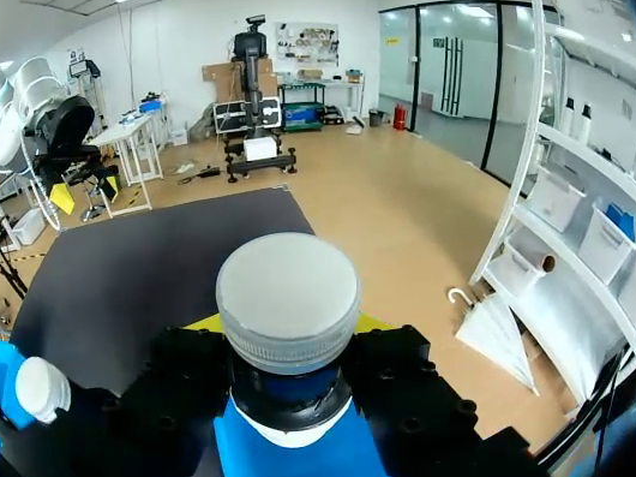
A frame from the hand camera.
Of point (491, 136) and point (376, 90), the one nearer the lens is point (491, 136).
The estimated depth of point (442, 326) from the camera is 1.2 metres.
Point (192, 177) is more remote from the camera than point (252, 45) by 0.7 metres.
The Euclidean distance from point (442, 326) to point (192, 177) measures 2.6 metres.
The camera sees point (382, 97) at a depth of 4.4 metres.
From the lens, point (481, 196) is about 2.2 metres away.
